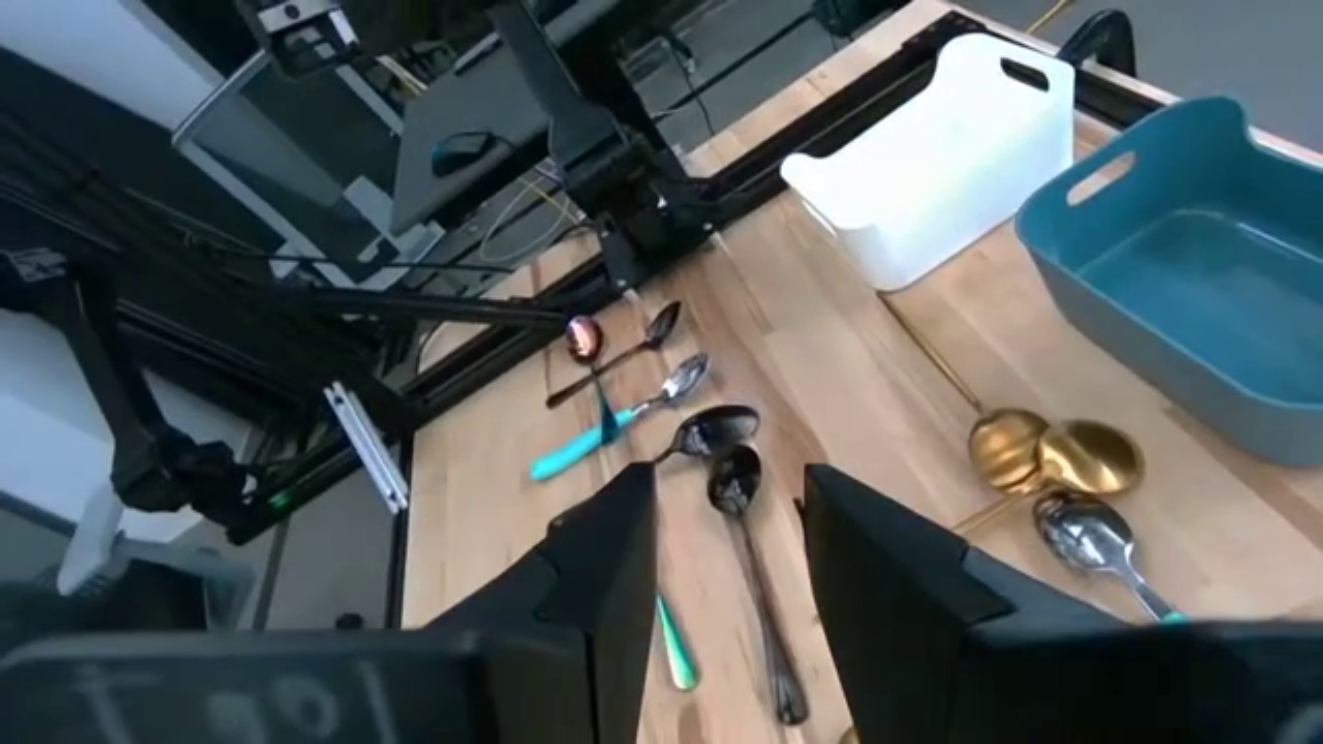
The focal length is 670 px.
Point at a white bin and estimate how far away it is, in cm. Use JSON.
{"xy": [999, 151], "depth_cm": 47.5}
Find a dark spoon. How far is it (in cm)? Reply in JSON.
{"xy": [718, 426], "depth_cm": 53.6}
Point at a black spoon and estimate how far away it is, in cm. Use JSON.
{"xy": [736, 466], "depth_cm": 50.0}
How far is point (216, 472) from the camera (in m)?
0.78
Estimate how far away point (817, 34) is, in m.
2.63
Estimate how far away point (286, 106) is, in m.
1.75
